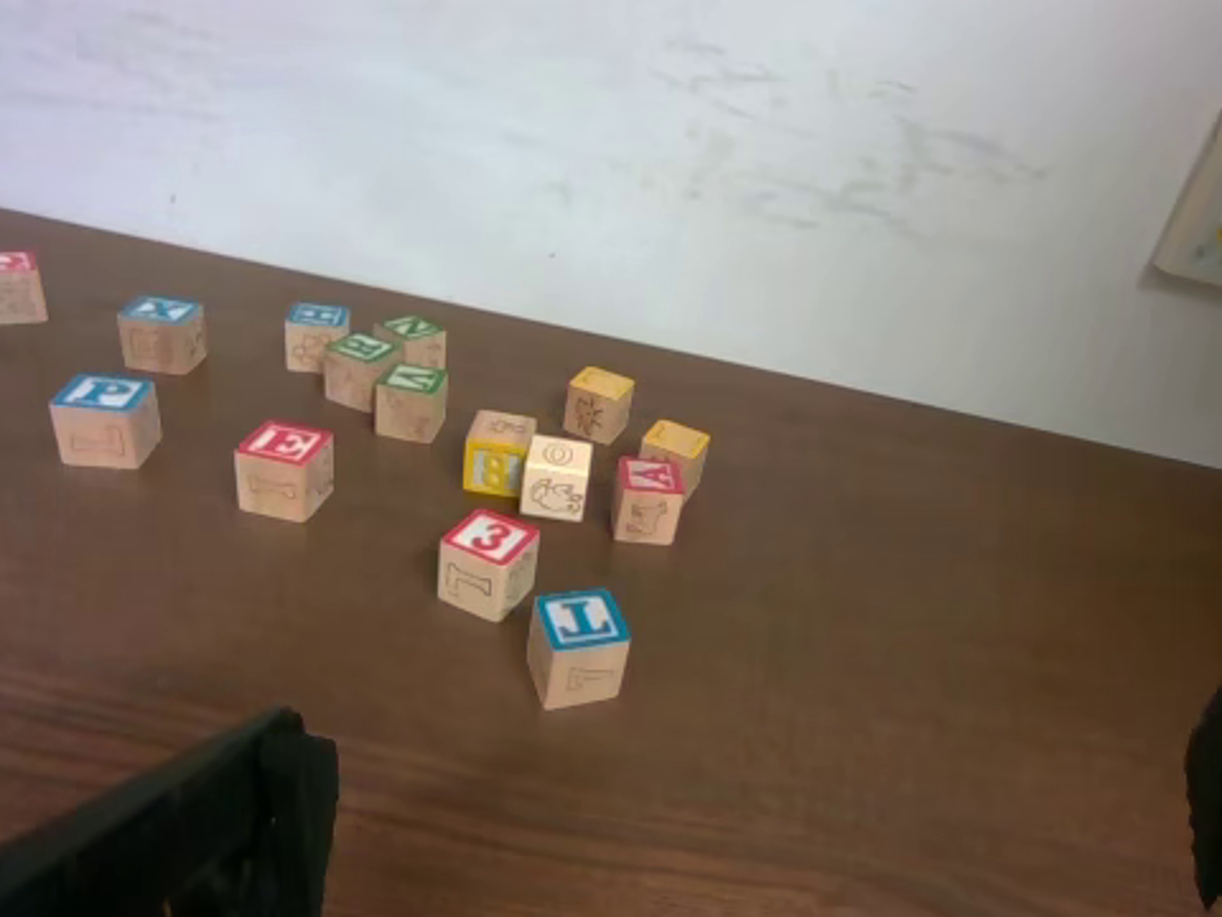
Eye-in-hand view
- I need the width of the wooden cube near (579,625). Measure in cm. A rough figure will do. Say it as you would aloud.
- four centimetres
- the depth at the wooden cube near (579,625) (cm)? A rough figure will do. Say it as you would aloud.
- thirty-one centimetres
